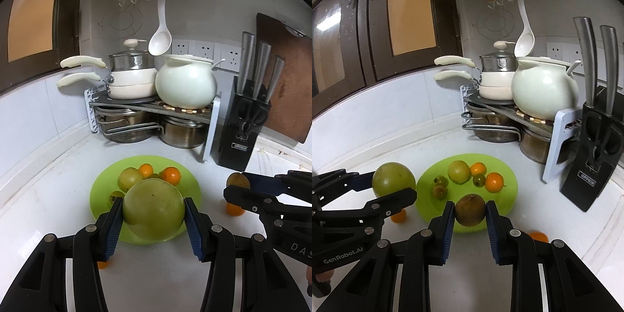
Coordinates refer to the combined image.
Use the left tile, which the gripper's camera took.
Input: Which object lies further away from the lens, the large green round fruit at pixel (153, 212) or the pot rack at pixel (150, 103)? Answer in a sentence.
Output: The pot rack lies farther out.
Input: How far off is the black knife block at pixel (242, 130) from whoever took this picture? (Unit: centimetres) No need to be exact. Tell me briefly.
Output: 30 centimeters from the camera.
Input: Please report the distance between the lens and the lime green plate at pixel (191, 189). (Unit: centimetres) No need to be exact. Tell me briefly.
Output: 29 centimeters, roughly.
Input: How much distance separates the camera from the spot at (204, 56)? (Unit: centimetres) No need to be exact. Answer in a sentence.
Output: The spot at (204, 56) sits about 39 centimeters away.
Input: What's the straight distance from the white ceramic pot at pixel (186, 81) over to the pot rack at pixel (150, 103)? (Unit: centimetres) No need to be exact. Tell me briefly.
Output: Approximately 13 centimeters.
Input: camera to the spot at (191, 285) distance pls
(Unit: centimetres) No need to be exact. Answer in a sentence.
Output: It's about 15 centimeters away.
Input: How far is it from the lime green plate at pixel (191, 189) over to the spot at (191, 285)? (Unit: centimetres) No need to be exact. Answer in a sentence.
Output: I get 18 centimeters.
